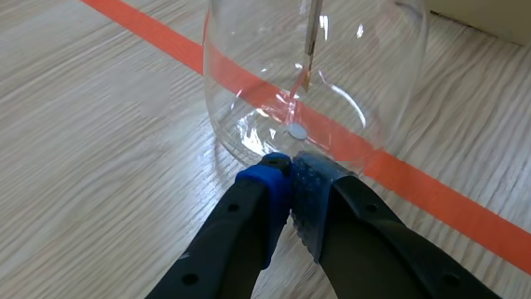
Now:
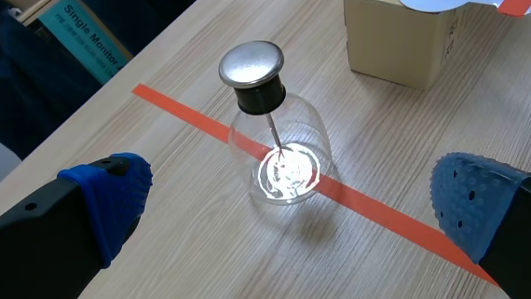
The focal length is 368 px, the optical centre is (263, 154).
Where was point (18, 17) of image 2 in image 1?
out of view
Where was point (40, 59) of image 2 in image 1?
out of view
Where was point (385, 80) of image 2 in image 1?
[456, 23]
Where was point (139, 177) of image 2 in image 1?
on the gripper
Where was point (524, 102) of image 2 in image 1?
out of view
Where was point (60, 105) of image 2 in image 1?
out of view
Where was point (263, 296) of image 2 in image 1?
out of view
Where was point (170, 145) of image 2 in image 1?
[70, 47]
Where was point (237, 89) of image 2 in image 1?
out of view
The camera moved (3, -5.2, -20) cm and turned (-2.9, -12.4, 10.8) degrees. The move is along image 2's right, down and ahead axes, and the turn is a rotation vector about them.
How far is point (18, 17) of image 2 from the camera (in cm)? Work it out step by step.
In image 1: out of view, so can't triangulate
Depth ≈ 53.1 cm
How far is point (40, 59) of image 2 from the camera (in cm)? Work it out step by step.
In image 1: out of view, so can't triangulate
Depth ≈ 54.2 cm
